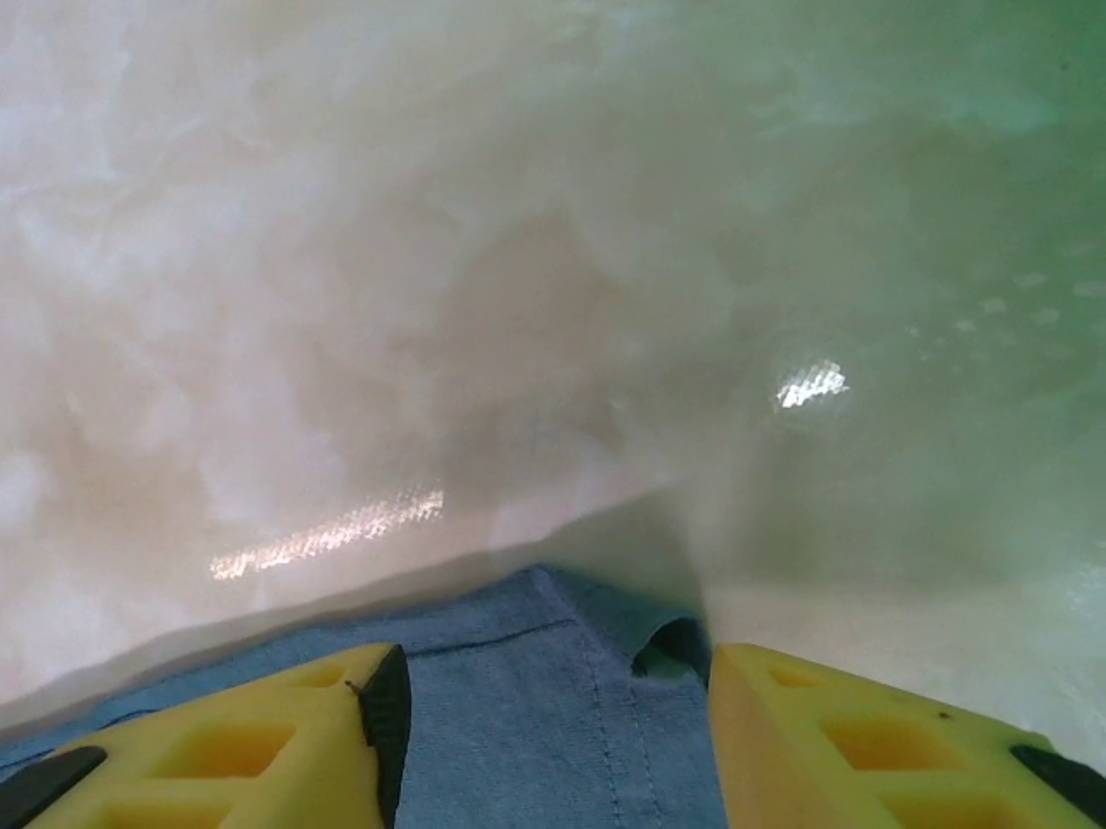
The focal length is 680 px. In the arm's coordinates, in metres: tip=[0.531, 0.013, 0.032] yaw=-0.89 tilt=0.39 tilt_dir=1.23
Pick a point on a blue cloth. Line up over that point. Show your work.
Blue cloth: pixel (559, 686)
Spot straight below the gripper: (576, 631)
Error right in the picture ≈ -0.004 m
Error up in the picture ≈ -0.011 m
Picture right, in the arm's axes = (cos(yaw), sin(yaw)) = (cos(-0.89), sin(-0.89)) = (0.629, -0.777)
Picture up, in the arm's axes = (-sin(yaw), cos(yaw)) = (0.777, 0.629)
Move = error right × picture right + error up × picture up = -0.004 × (0.629, -0.777) + (-0.011) × (0.777, 0.629) = (-0.011, -0.004) m
Goal = tip + move = (0.531, 0.013) + (-0.011, -0.004) = (0.520, 0.009) m
Distance to move = √((-0.011)² + (-0.004)²) = 0.012 m
Lined up before the move (within 0.02 m)? 0.012 < 0.02, so yes
